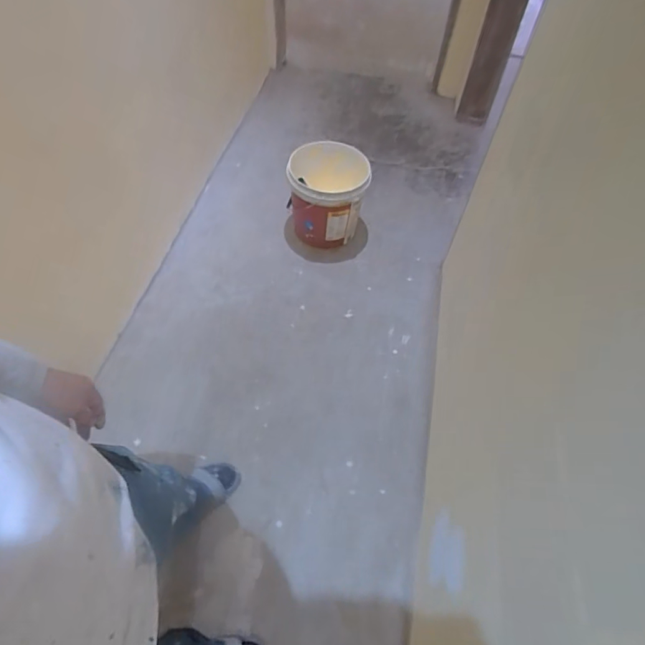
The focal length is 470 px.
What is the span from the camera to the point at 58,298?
4.680ft

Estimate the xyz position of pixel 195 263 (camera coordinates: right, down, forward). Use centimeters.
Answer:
(-46.9, -22.0, 172.3)

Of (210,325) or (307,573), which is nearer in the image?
(307,573)

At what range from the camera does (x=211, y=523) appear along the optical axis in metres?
1.251

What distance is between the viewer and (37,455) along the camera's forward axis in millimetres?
278

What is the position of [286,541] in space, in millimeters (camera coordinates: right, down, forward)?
(-96, 578, 1230)

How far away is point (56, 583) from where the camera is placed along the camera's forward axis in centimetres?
24.5

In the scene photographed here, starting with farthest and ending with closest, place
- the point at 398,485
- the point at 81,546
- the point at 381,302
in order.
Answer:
the point at 381,302, the point at 398,485, the point at 81,546

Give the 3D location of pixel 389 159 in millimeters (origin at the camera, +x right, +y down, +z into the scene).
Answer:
(291, -710, 2024)

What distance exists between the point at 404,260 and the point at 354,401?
58.6 centimetres

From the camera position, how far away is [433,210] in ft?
6.123

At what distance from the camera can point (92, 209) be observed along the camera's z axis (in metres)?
1.301

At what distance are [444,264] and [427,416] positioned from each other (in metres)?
0.542

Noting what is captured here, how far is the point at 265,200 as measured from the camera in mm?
1915

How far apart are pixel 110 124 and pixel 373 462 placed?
3.673 ft

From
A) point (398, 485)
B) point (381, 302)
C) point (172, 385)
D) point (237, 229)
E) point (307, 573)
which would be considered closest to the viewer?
point (307, 573)

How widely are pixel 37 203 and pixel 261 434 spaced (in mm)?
909

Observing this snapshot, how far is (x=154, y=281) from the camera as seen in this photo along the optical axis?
1650mm

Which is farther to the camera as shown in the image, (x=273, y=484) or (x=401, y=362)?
(x=401, y=362)

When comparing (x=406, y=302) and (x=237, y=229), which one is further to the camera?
(x=237, y=229)

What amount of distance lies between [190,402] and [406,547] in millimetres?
747

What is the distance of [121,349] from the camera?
5.018 ft

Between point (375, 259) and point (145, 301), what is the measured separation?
83.2 cm
